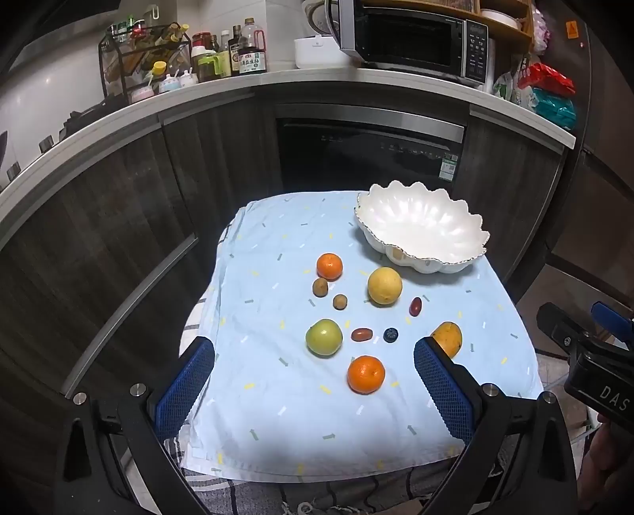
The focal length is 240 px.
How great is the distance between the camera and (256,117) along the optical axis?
670mm

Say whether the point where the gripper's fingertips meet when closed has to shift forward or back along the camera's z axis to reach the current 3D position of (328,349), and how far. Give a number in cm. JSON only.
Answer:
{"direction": "forward", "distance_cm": 16.5}

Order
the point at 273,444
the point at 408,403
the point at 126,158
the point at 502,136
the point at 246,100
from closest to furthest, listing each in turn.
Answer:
the point at 273,444 → the point at 408,403 → the point at 126,158 → the point at 502,136 → the point at 246,100

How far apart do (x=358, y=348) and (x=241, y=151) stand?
0.663 metres

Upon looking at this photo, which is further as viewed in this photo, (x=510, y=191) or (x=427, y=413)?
(x=510, y=191)

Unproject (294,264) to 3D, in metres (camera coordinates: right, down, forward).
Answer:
(-0.035, -0.010, 0.442)

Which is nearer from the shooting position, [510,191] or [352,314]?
[352,314]

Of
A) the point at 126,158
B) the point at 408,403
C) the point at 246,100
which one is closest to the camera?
the point at 408,403

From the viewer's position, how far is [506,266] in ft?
2.188

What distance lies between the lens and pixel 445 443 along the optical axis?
8.27 inches

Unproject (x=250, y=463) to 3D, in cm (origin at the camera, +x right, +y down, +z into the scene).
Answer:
(-7.4, 22.7, 21.0)

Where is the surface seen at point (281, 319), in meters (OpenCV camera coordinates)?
(-0.048, 0.076, 0.359)

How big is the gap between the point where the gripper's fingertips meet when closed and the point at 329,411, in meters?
0.189

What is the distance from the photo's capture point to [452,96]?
40.9 cm

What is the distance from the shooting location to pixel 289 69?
741mm

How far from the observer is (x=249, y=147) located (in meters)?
0.703

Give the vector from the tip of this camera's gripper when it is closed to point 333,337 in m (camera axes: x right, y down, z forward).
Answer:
(0.025, 0.050, 0.166)

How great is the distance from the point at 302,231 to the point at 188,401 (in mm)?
453

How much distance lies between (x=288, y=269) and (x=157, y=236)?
0.348 metres

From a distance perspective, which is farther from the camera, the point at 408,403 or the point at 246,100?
the point at 246,100

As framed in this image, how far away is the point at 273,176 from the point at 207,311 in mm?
639

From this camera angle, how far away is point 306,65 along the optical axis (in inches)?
27.61

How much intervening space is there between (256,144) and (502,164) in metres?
0.771

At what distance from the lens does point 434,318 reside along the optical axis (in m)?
0.347

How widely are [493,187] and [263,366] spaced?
0.732 meters

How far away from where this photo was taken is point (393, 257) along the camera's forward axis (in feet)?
1.271

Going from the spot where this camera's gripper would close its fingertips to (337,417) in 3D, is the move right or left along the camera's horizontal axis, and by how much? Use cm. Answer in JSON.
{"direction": "right", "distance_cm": 2.9}
